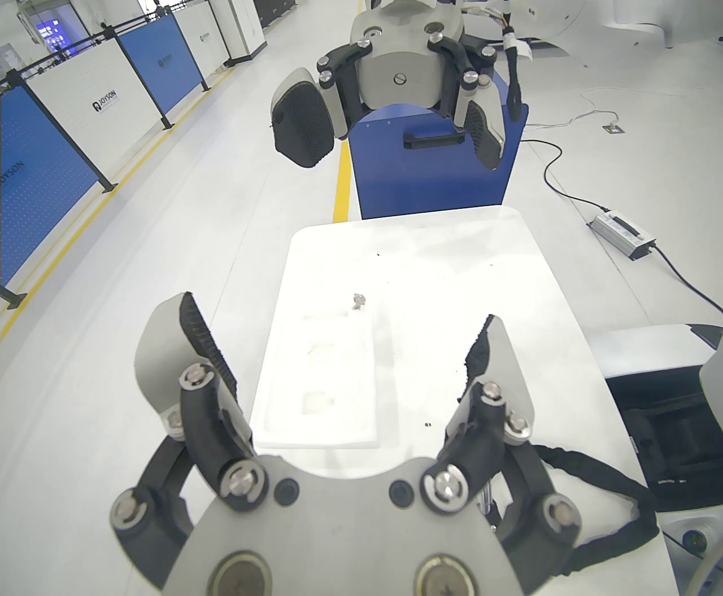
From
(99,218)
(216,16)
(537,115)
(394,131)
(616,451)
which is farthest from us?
(216,16)

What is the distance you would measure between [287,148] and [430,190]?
62.8cm

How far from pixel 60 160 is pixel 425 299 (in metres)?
3.446

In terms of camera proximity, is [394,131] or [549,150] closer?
[394,131]

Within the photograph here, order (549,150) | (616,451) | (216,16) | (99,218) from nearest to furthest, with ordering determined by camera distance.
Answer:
(616,451) → (549,150) → (99,218) → (216,16)

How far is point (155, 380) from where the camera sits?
7.8 cm

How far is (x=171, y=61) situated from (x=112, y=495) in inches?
196.96

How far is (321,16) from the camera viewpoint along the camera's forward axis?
17.248ft

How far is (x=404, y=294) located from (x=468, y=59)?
44.3 cm

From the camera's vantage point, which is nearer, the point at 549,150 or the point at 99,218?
the point at 549,150

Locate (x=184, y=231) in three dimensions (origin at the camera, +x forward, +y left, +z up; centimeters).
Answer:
(195.8, 119.1, 52.7)

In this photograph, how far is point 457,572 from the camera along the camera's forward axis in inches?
1.76

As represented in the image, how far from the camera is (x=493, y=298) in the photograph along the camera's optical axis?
1.754 ft

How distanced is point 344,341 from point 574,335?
1.342 ft

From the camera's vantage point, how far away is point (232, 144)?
2.711 meters

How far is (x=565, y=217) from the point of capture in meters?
1.391

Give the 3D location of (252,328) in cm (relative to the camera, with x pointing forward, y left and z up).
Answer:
(134.1, 46.6, -12.7)

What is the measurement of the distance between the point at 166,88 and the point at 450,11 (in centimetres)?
489.5

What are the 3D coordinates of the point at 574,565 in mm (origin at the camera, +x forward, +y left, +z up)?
(281, -272, -314)

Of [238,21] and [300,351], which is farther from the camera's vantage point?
[238,21]

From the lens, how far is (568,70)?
2.439 m

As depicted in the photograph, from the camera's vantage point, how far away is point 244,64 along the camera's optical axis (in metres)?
4.769

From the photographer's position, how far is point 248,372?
1.204m
